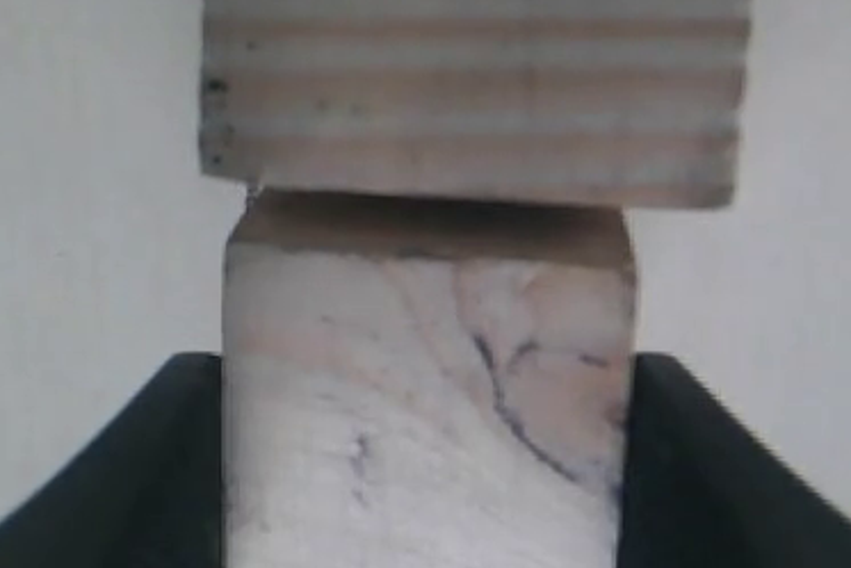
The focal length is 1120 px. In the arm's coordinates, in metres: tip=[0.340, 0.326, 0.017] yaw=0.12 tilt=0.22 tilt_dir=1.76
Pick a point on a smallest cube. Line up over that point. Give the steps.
Smallest cube: at (427, 443)
Where the gripper would land: (411, 424)
Gap right in the image ≈ 0.001 m
Gap up in the image ≈ 0.009 m
Image right, in the arm's axes = (cos(yaw), sin(yaw)) = (cos(0.12), sin(0.12)) = (0.993, 0.120)
Image up, in the arm's axes = (-sin(yaw), cos(yaw)) = (-0.120, 0.993)
Move = gap right * image right + gap up * image up = 0.001 * (0.993, 0.120) + 0.009 * (-0.120, 0.993) = (0.000, 0.009) m
Goal = tip + move = (0.340, 0.326) + (0.000, 0.009) = (0.340, 0.335) m
Distance to move = sqrt(0.000^2 + 0.009^2) = 0.009 m
Lined up already (within 0.02 m)? 0.009 < 0.02, so yes
